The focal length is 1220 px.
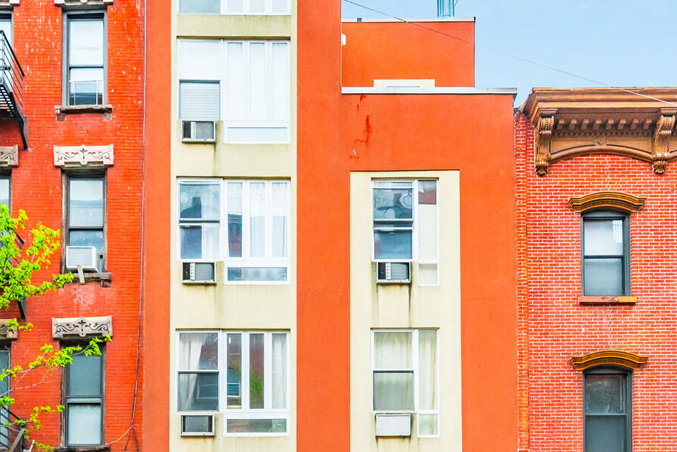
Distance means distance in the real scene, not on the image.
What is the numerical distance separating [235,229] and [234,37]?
11.9 feet

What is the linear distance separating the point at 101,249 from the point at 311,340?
4.24m

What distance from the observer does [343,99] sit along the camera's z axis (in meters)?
22.9

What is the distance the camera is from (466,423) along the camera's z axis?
2217 cm

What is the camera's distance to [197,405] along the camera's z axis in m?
22.0

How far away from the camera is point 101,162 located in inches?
887

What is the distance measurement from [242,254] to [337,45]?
4.33 meters

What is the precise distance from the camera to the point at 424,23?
85.1 feet

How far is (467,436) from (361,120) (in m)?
6.14

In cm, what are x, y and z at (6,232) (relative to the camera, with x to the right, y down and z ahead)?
(-488, 9, 1791)

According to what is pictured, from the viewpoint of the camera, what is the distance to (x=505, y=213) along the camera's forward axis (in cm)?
2272

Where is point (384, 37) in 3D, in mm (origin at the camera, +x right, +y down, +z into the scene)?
(962, -3969, 25854)

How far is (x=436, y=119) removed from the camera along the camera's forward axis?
75.2 feet

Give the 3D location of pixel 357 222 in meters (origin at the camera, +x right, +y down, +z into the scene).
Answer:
(0.35, -0.05, 22.67)

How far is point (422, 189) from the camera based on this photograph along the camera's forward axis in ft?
75.0

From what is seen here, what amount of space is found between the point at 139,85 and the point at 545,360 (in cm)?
920

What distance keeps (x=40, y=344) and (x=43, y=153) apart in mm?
3543

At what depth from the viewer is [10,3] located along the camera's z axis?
2296 cm
